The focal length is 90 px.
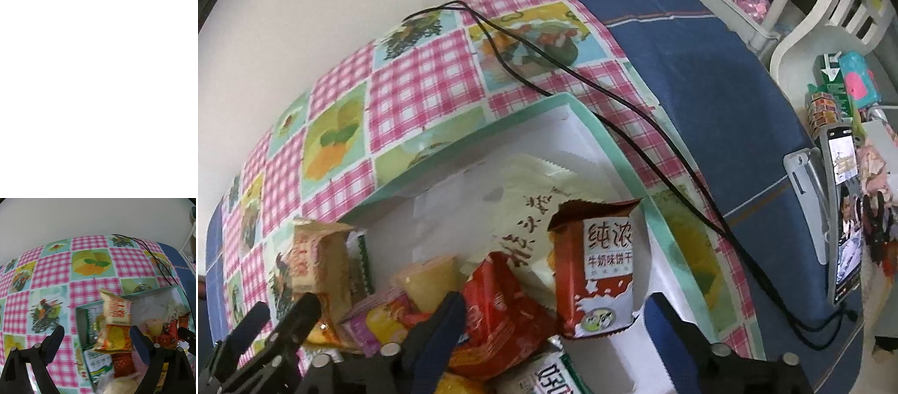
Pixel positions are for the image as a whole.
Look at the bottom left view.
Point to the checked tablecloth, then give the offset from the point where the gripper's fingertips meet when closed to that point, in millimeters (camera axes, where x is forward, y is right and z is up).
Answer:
(48, 273), offset (103, -136, 108)

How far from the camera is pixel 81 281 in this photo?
22.2cm

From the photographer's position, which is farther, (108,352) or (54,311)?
(54,311)

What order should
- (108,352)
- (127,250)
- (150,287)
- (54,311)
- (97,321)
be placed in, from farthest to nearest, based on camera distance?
(127,250)
(150,287)
(54,311)
(97,321)
(108,352)

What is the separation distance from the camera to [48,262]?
0.819 ft

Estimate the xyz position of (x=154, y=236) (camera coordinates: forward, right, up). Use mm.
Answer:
(318, 273, 291)

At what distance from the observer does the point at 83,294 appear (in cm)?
21.0

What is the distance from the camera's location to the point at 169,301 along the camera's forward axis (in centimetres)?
20.0

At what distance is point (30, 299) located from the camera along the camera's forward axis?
7.93 inches

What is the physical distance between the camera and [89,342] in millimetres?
157

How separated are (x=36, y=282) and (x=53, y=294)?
77 millimetres

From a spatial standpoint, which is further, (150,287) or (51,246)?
(51,246)

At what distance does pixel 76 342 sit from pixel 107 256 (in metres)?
0.24

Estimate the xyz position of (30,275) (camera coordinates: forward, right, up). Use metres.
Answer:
(0.233, -0.216, 0.070)

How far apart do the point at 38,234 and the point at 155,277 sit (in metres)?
0.45

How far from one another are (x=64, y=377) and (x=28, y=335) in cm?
13.2

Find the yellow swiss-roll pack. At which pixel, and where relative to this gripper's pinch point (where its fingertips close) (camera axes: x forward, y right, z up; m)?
(116, 323), offset (-0.009, 0.026, 0.006)

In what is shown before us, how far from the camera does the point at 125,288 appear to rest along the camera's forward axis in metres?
0.22

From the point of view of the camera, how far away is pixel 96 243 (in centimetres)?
28.5

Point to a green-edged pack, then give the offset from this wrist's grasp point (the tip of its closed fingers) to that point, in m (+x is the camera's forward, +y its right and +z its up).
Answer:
(92,326), offset (0.035, -0.008, -0.013)
